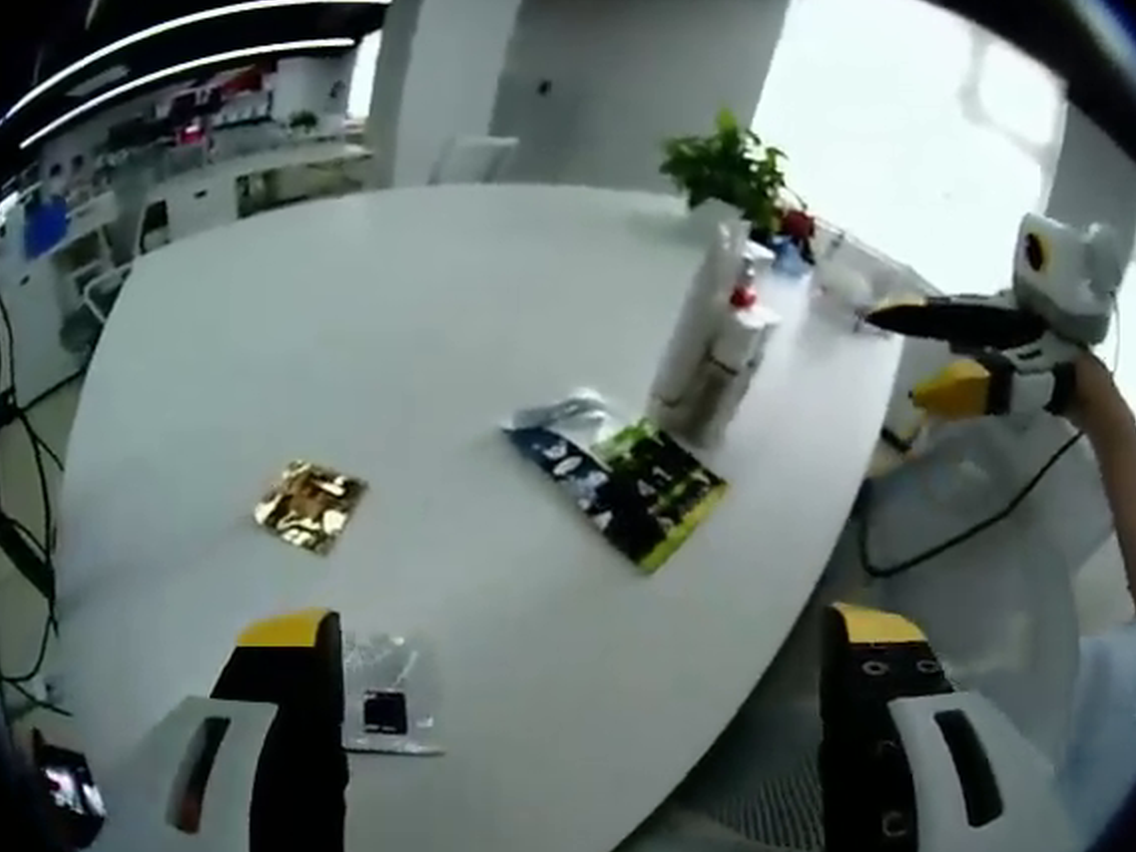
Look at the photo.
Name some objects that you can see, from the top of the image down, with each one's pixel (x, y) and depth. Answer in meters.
white chair: [466, 158], 1.071 m
green potted plant: [731, 166], 0.891 m
white bottle: [705, 302], 0.277 m
white bottle: [721, 380], 0.310 m
gold foil packet: [308, 507], 0.235 m
clear plastic bag: [392, 681], 0.174 m

